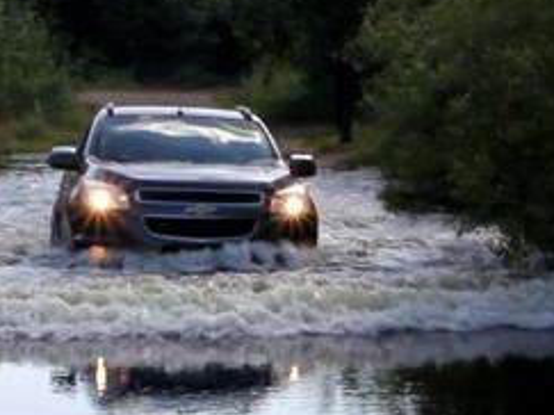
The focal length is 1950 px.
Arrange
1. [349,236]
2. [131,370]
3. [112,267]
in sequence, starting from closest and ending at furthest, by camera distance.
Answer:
[131,370] → [112,267] → [349,236]

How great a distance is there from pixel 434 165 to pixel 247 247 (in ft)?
12.7

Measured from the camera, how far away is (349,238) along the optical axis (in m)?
20.7

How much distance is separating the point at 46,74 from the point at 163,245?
95.4 feet

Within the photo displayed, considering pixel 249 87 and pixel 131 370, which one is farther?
pixel 249 87

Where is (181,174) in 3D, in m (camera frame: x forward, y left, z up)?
(17.13, 0.84, 0.29)

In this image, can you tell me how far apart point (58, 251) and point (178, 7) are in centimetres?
5253

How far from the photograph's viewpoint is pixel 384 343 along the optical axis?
1411 centimetres

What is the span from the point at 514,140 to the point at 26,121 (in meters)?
25.9

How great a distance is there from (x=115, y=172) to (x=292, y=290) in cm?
258

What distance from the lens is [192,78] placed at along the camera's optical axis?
6824 centimetres

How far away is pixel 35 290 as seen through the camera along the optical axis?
15162 millimetres

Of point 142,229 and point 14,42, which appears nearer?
point 142,229

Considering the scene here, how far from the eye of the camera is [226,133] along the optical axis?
19022 millimetres

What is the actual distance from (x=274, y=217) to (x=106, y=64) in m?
52.9

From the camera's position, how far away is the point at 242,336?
1417 centimetres

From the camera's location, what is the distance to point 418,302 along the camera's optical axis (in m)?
15.4

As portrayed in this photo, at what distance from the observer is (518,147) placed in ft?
55.1

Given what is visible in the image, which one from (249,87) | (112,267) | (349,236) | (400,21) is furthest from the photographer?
(249,87)

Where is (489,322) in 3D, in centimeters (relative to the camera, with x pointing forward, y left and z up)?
(1511, -164, -89)

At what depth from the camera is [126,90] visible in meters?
62.2

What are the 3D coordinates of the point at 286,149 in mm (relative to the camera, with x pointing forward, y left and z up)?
(37222, -172, 1105)

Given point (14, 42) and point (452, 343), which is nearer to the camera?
point (452, 343)
